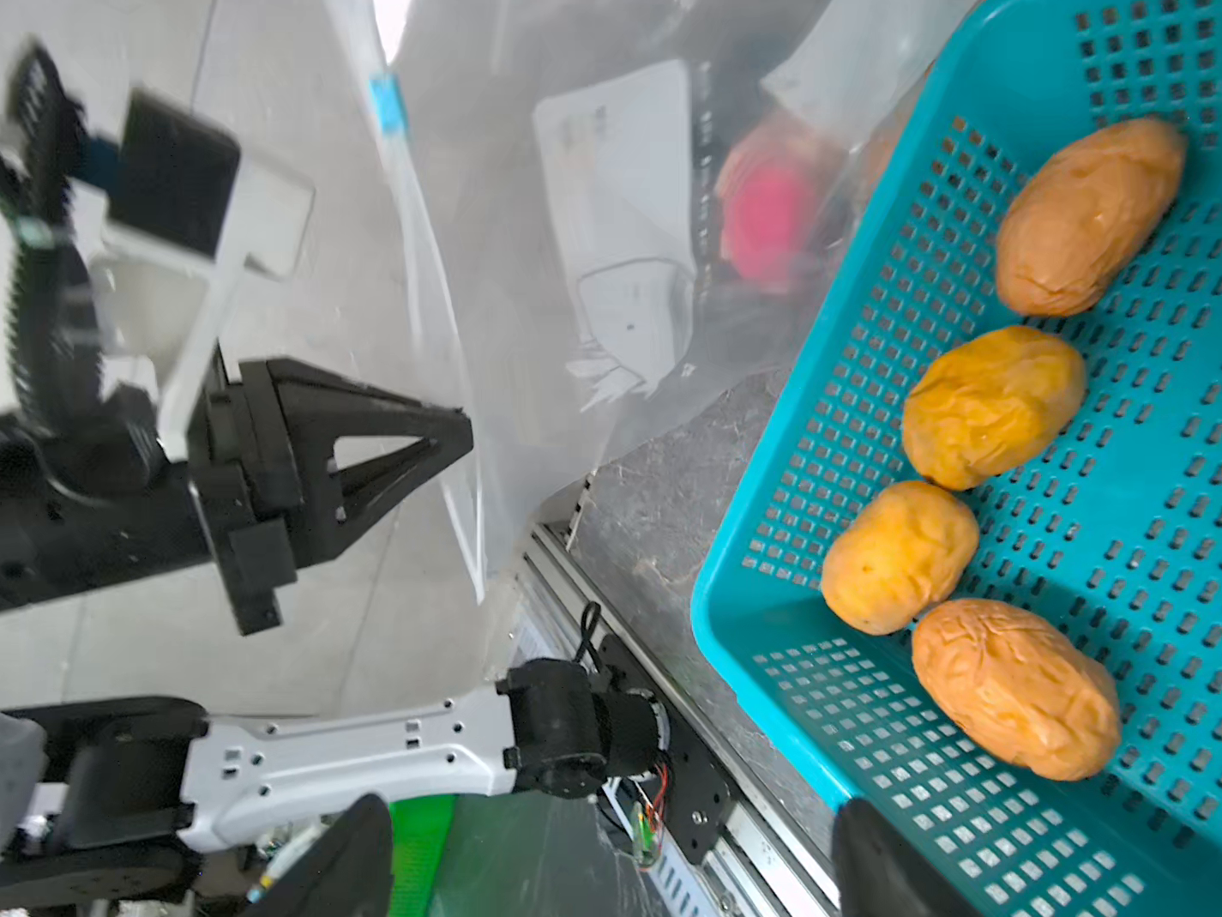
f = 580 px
the potato at pixel column 1024, row 693_width ... 0.06 metres
the potato at pixel column 1024, row 693 camera distance ... 0.25 metres
